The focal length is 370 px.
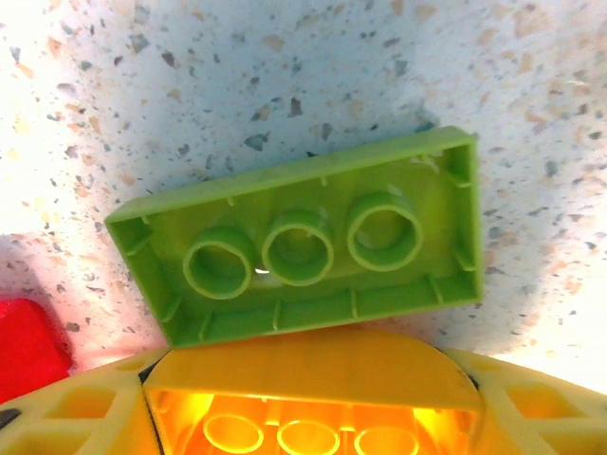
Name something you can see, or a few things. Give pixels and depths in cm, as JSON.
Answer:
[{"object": "orange brick", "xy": [313, 398], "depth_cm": 6.7}, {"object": "table", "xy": [284, 66], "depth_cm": 6.5}, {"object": "lime brick", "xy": [303, 251], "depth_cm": 7.2}]

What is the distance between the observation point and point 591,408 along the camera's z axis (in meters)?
0.061

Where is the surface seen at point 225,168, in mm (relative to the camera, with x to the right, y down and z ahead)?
(-16, -13, 74)

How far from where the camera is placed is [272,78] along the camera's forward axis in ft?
0.218

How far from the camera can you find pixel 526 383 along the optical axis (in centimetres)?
7.0

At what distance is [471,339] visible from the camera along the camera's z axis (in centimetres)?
9.0

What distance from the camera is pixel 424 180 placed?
64 millimetres

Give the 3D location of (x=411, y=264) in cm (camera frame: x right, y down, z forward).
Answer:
(2.1, 0.7, 7.3)

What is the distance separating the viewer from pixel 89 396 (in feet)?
0.225

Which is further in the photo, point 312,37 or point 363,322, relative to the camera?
point 363,322

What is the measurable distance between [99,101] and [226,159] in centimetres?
2.6

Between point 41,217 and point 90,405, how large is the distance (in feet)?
0.139

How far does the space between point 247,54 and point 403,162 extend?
3.3cm

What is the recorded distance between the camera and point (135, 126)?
0.072m

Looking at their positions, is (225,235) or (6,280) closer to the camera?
(225,235)

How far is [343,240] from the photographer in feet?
0.235

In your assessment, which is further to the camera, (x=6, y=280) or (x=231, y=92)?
(x=6, y=280)

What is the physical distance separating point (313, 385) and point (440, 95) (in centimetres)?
5.8
